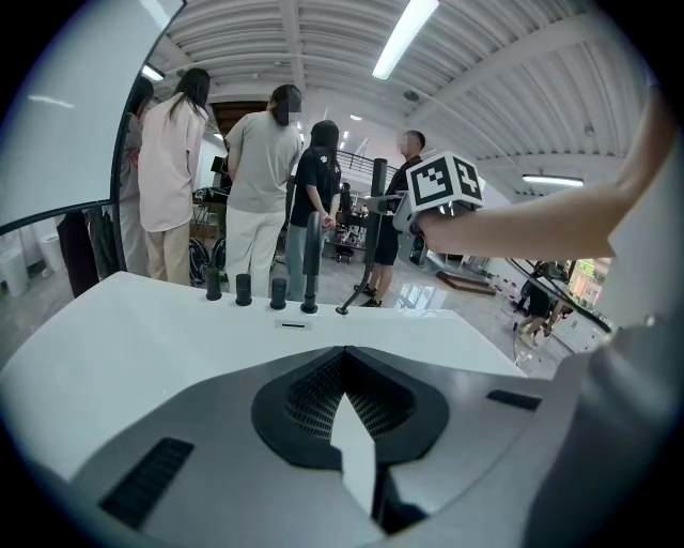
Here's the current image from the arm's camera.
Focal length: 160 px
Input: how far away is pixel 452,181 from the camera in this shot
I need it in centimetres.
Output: 15.1 centimetres
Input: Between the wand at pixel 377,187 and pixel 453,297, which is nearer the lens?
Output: the wand at pixel 377,187
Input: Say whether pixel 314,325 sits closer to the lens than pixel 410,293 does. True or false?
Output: true
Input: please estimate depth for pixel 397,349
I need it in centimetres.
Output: 42.3 centimetres
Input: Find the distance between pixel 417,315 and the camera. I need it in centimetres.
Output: 59.3 centimetres
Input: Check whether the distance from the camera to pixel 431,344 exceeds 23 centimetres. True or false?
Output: true
